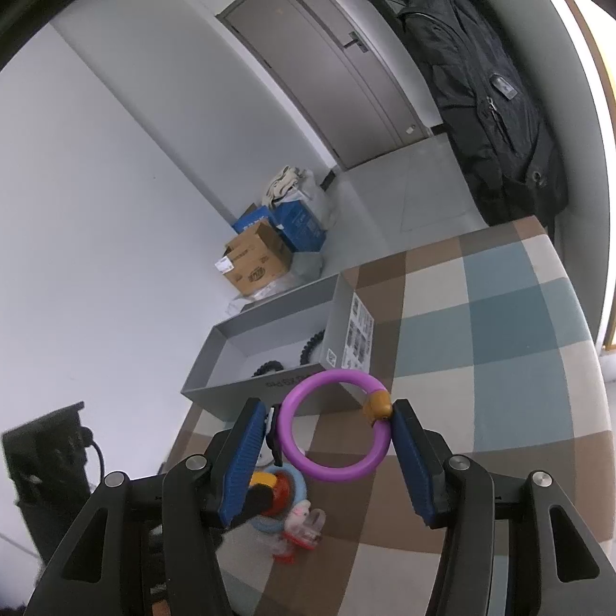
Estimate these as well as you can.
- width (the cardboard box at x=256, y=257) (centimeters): 29
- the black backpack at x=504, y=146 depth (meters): 0.28
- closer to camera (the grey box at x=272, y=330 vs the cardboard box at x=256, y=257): grey box
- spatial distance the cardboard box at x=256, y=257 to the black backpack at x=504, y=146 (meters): 1.03
